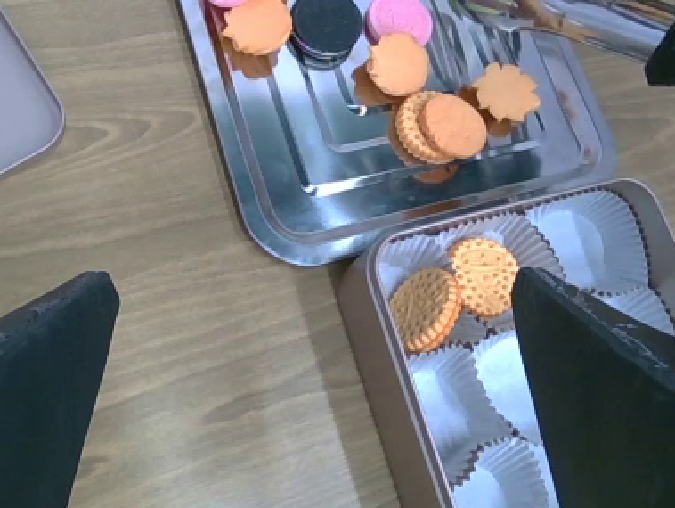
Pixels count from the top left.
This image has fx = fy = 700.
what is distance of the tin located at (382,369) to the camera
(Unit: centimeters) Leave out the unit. 35.7
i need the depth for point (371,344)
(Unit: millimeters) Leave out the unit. 364
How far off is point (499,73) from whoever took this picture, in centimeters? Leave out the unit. 45.1
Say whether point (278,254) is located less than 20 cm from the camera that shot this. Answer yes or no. no
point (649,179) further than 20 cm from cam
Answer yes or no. yes
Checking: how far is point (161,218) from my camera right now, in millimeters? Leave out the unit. 376
